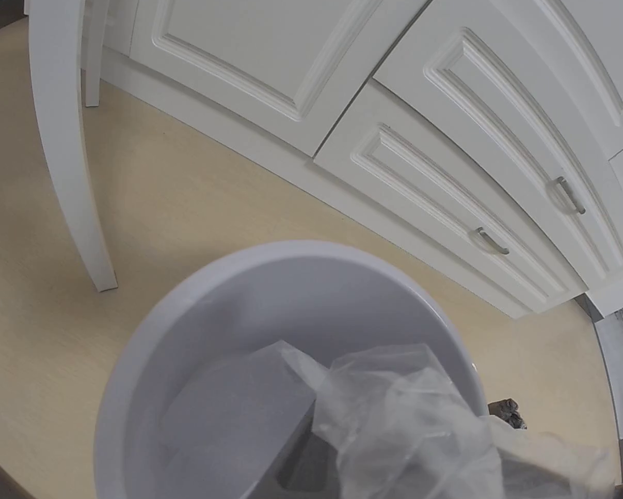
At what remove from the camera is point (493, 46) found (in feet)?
0.80

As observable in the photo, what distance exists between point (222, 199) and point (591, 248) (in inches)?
30.49

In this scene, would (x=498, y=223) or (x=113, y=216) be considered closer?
(x=113, y=216)

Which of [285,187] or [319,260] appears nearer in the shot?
[319,260]

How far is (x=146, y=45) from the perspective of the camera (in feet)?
1.18

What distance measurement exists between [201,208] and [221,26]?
28.4 cm

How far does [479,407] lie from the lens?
150 millimetres

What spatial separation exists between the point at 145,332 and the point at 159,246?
300 millimetres

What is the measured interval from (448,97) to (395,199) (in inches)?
8.34

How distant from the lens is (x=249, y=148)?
1.628 ft

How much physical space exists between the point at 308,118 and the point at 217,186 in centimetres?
19.3

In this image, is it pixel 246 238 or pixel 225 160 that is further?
pixel 225 160

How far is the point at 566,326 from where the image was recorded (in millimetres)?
971

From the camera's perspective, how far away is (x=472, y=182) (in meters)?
0.41

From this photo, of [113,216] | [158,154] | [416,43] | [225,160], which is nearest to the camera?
[416,43]

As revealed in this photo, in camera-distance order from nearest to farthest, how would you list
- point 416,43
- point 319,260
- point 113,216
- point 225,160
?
point 319,260 < point 416,43 < point 113,216 < point 225,160

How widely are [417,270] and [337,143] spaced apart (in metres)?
0.34

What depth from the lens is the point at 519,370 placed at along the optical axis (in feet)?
1.96

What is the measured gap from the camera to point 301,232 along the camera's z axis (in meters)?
0.49

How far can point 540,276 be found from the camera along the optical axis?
52.1cm

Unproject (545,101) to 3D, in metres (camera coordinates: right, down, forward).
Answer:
(0.325, -0.214, 0.260)

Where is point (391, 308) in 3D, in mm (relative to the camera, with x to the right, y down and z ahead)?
(60, 45, 194)

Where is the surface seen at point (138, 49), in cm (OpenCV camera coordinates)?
(-32.0, -35.0, 36.7)
